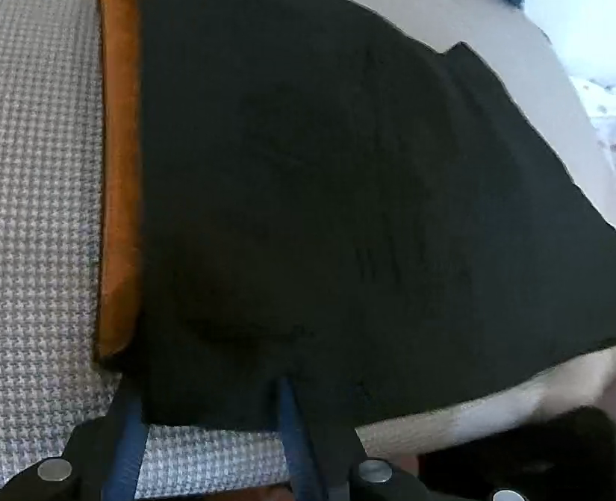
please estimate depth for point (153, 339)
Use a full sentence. Point (153, 339) sits 0.108 meters from the camera.
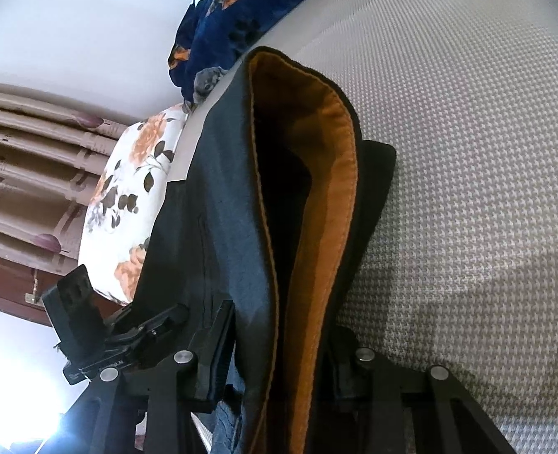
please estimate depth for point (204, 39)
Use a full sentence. Point (204, 39) sits 0.375 meters from the camera.
